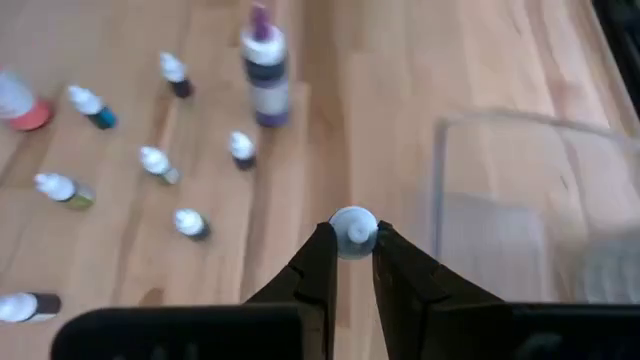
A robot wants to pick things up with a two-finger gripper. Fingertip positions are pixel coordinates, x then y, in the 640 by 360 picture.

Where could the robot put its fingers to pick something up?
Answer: [[143, 185], [182, 156]]

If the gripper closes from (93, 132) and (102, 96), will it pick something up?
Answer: Yes

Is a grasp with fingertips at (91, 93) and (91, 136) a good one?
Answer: Yes

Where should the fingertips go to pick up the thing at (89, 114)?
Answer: [[78, 126], [116, 101]]

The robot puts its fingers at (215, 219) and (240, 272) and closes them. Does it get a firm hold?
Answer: No

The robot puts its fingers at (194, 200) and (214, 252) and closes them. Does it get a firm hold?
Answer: Yes

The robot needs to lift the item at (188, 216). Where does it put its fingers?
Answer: [[173, 227], [218, 230]]

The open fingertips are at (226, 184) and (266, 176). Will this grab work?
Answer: No

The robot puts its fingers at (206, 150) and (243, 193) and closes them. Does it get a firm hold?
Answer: No

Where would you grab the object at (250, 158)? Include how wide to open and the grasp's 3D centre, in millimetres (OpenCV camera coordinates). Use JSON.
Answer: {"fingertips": [[212, 159], [273, 153]], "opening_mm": 51, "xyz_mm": [-70, -21, 278]}

